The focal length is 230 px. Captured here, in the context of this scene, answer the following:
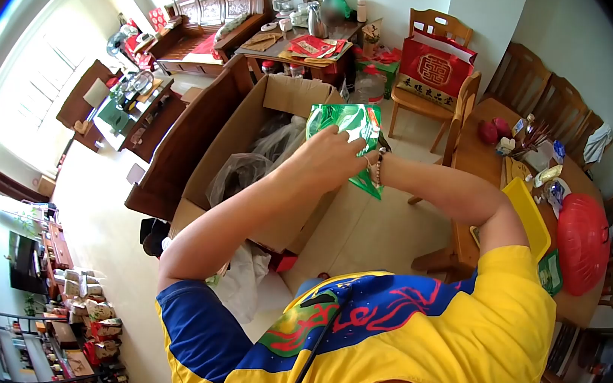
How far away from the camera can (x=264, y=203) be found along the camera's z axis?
0.28 meters

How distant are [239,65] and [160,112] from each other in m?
1.60

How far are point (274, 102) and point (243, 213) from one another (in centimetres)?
83.8

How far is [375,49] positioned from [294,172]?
174.3 cm

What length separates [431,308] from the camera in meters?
0.25

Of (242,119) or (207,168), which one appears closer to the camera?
(207,168)

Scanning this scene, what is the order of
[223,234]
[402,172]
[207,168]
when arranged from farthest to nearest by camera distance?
[207,168], [402,172], [223,234]

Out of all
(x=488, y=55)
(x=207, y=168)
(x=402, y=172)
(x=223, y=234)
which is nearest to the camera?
(x=223, y=234)

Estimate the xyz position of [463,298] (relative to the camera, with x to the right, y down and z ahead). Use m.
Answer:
(0.196, 0.130, 0.215)

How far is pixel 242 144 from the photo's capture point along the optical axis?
104.0cm

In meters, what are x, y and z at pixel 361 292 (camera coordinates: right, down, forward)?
(0.095, 0.172, 0.361)

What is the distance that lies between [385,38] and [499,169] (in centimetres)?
140.8

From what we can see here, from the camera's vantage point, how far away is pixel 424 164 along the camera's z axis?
32.2 cm

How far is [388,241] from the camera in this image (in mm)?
1392

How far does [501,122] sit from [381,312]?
94.3cm

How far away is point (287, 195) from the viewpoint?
0.29m

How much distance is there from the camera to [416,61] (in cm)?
103.5

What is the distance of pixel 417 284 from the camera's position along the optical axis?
335 millimetres

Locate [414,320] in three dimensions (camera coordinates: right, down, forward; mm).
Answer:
(130, 152, 222)

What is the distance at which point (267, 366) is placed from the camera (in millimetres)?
187

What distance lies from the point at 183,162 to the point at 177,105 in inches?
59.39
